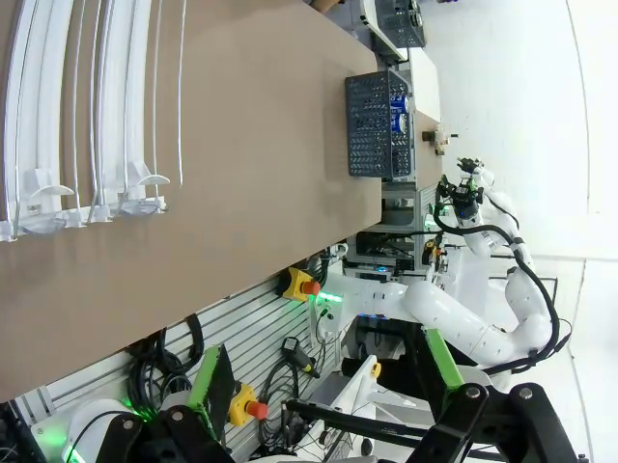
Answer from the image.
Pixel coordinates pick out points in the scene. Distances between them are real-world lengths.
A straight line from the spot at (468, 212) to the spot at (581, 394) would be 138.6in long.
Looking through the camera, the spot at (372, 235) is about 130.6in away.
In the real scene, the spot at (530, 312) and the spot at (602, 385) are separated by 139.3in, point to point.
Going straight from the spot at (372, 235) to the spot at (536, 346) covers 100.9in.
